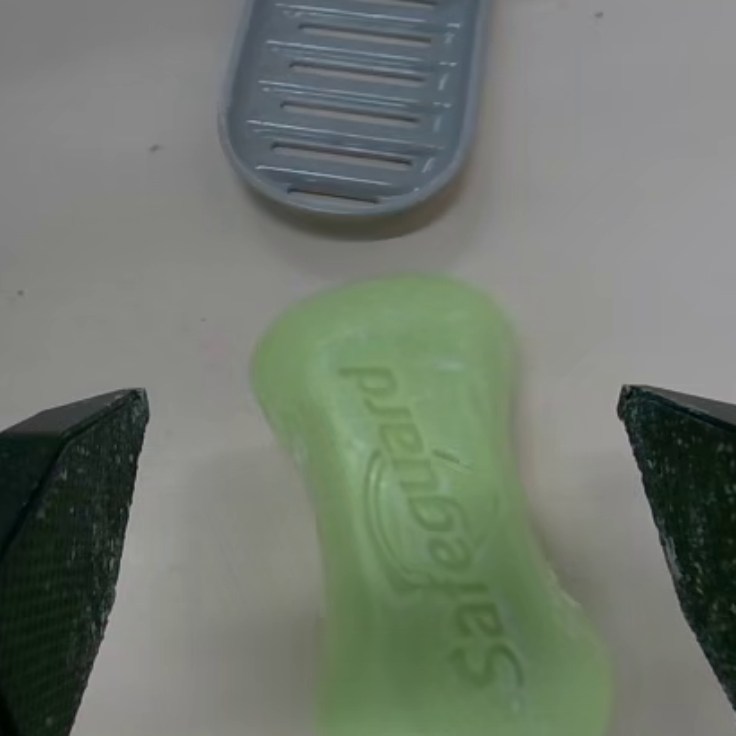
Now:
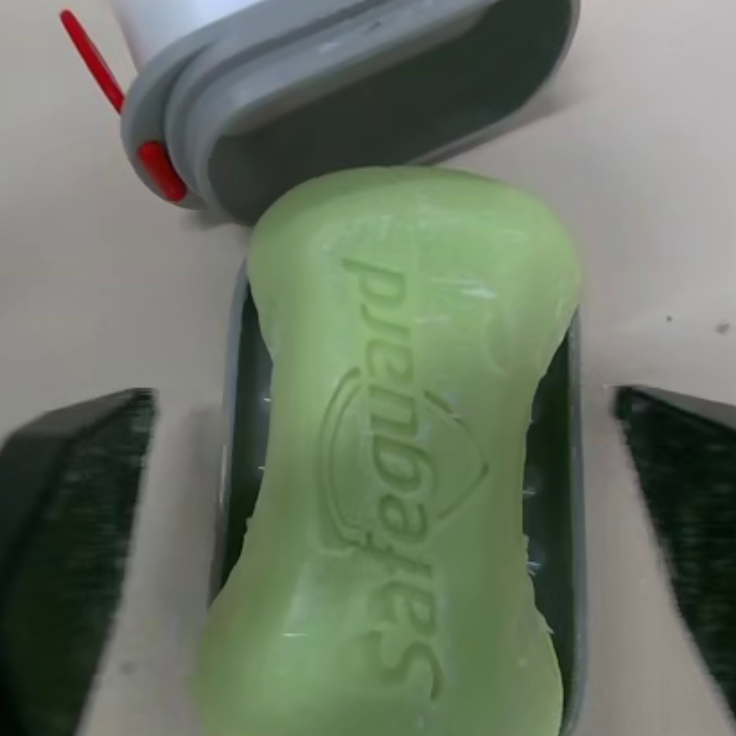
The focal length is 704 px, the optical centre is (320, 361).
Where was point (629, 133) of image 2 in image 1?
out of view
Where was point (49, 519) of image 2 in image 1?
on the gripper
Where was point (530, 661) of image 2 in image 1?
moved
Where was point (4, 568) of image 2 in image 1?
on the gripper
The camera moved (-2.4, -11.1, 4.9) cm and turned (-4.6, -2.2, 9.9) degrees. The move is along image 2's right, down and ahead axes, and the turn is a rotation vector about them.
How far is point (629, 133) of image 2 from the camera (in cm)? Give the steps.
Match in image 1: out of view, so can't triangulate
Depth by eye ≈ 12.4 cm
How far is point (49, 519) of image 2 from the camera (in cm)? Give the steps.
Match in image 1: it moves with the camera, so can't triangulate
Depth by eye ≈ 6.7 cm
